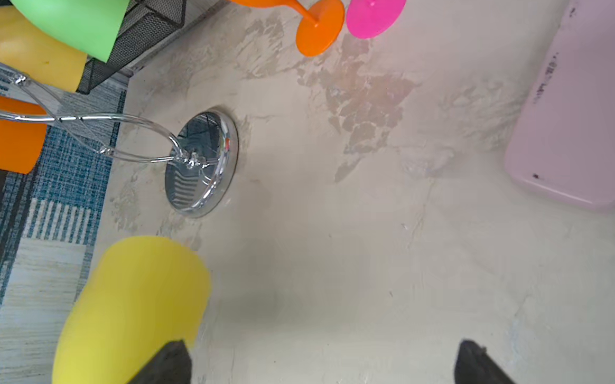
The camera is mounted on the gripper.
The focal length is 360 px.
### Let me know the depth of the pink case near 614,69. Report lengths in centimeters. Roughly is fine. Say it as you would aloud.
Twenty-one centimetres.

### Let me know the depth of point 329,95. Report lengths in centimeters. Roughly is fine. Say it as you would aloud.
Forty centimetres.

### Let me know the depth of point 585,176. Report lengths in centimeters. Roughly is fine. Say it as you would aloud.
Twenty-one centimetres.

### Let me know the depth of point 438,209. Report lengths in centimeters. Roughly is fine. Say it as you would aloud.
Twenty-nine centimetres.

### Let me know the depth of point 384,279. Report lengths in centimeters. Roughly is fine. Say it as you would aloud.
Thirty-one centimetres.

### Let me know the depth of point 564,22. Report lengths in centimeters. Roughly is fine. Say it as you would aloud.
Twenty-three centimetres.

### How far is point 143,202 from me, looking through this camera? Report lengths in centimeters. Roughly is fine. Say it as you would aloud.
Sixty-two centimetres.

